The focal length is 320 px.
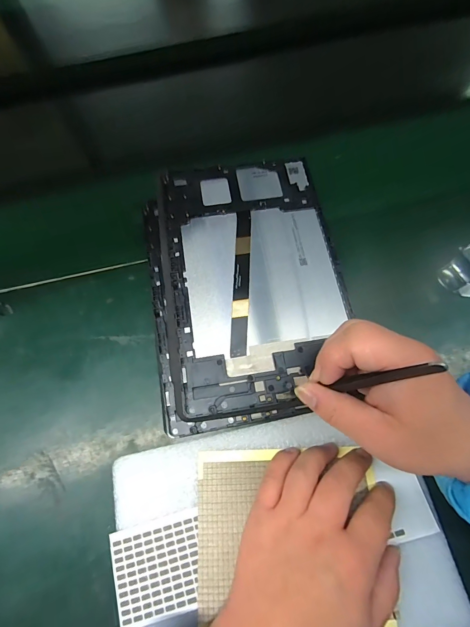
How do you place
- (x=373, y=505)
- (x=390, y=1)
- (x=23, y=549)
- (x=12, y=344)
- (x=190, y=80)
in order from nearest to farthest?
(x=373, y=505) < (x=23, y=549) < (x=12, y=344) < (x=390, y=1) < (x=190, y=80)

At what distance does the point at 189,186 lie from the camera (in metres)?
0.322

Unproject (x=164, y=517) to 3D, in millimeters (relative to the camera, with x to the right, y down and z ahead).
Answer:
(-56, 162, 256)

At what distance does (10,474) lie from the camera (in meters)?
0.283

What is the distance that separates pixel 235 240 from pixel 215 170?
87 mm

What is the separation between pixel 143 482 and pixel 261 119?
36.47 inches

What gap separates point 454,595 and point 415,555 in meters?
0.034

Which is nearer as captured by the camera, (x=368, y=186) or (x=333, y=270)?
(x=333, y=270)

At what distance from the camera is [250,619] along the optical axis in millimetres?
193

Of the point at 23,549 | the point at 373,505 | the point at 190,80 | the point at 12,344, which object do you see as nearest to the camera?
the point at 373,505

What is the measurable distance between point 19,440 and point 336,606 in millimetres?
282

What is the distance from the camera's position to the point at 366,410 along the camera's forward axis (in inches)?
7.62

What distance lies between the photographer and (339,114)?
2.675ft

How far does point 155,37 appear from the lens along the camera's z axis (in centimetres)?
78.8

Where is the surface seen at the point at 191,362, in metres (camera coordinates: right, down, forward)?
(-0.035, 0.039, 0.259)

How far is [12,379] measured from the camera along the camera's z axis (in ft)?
1.016

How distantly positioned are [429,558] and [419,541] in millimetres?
12

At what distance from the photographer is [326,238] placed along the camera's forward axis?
30.1 cm

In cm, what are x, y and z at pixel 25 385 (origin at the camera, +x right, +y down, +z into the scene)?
(-20.1, 6.9, 30.8)

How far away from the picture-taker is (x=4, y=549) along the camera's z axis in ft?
0.861

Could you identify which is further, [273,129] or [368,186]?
[273,129]

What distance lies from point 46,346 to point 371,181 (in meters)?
0.776

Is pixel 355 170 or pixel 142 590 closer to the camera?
pixel 142 590
